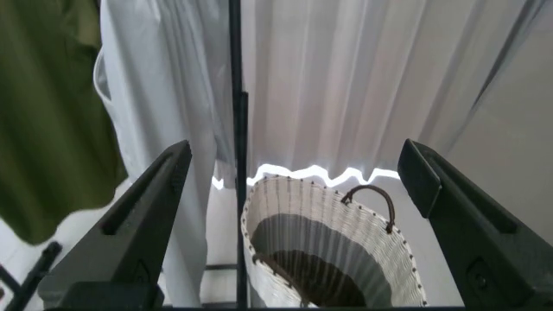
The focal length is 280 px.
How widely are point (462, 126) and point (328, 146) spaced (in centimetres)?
68.0

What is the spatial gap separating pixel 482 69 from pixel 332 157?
0.781 meters

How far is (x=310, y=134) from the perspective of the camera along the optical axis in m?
1.376

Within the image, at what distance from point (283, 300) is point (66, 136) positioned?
59.5 centimetres

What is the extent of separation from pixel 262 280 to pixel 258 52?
2.851 feet

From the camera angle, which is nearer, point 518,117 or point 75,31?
point 75,31

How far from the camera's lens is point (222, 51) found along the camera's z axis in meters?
0.498

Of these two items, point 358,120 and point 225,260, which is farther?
point 358,120

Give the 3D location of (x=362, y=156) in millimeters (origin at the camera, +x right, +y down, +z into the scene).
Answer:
(465, 13, 1473)

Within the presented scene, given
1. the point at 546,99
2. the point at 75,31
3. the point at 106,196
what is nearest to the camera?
the point at 75,31

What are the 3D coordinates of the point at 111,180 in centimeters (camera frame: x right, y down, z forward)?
(-44.5, 7.1, 75.6)

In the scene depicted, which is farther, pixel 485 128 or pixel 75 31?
pixel 485 128

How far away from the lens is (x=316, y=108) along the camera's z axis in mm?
1292

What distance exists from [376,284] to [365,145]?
806mm

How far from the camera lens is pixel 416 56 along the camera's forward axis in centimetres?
115.5

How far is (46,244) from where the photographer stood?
1.060 metres

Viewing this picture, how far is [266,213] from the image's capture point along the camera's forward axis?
2.844 feet

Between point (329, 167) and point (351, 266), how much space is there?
2.335 feet

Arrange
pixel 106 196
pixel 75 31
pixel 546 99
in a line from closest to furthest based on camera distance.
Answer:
pixel 75 31, pixel 106 196, pixel 546 99

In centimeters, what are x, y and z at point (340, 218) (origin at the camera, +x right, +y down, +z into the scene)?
(19.2, 18.8, 80.7)

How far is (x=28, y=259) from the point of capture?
3.308 ft

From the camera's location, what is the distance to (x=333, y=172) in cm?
151.2

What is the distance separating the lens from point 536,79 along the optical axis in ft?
3.510
